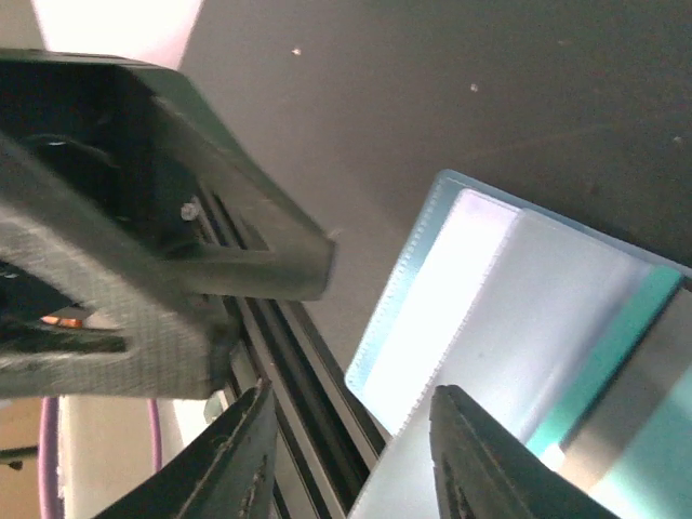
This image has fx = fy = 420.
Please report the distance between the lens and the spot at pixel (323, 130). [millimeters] 249mm
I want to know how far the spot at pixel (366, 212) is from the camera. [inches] 8in
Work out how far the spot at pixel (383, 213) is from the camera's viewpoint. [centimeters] 20cm
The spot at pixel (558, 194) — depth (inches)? 6in
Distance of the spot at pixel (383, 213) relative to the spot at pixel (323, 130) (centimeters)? 8cm
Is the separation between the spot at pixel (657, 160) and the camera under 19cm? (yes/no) yes
